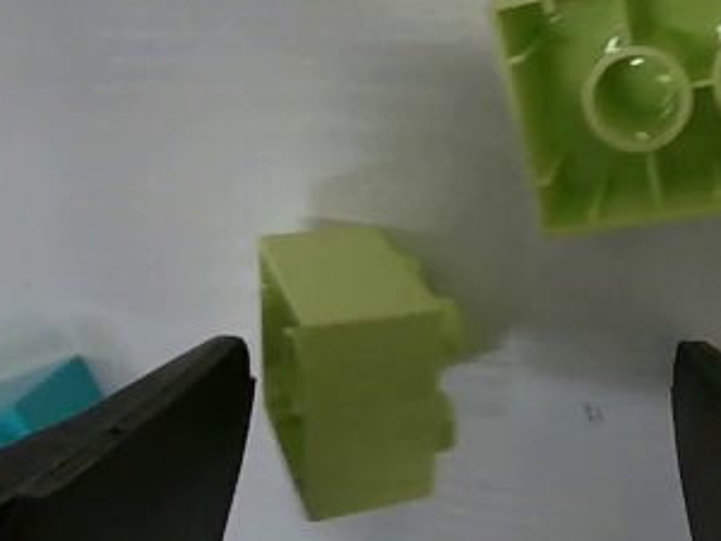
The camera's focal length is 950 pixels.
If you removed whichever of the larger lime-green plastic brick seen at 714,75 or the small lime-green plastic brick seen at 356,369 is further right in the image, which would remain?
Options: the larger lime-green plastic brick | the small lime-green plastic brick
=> the small lime-green plastic brick
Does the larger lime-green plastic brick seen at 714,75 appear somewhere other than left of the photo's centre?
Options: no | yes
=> yes
